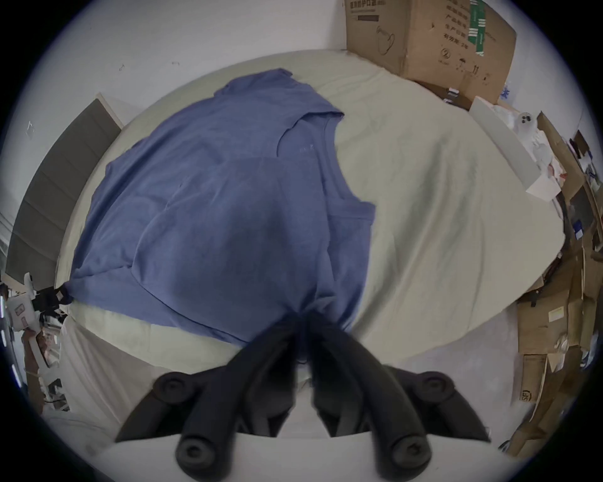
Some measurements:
Find the depth of the surface at (331, 168). Give it in meters.
That's 0.181 m.

Is the surface at (333, 205) nearer the camera than the surface at (325, 345), or is it the reverse?
The surface at (325, 345).

Give me the range from the camera to the surface at (431, 268). Give it in meters.
That's 0.128 m.

What depth would a depth sensor at the camera report for the surface at (213, 127) in meters?
Approximately 0.247 m.

Depth reading at the surface at (188, 371) in meters?
Depth: 0.120 m.

The surface at (325, 345) from the surface at (444, 298), distance in meters?
I get 0.124 m.

Depth of the surface at (444, 298) from the viewer in meters?
About 0.118 m from the camera.

If I drew a straight line from the surface at (331, 168) to the surface at (188, 371), how long would it be in meters?
About 0.256 m, straight-line.

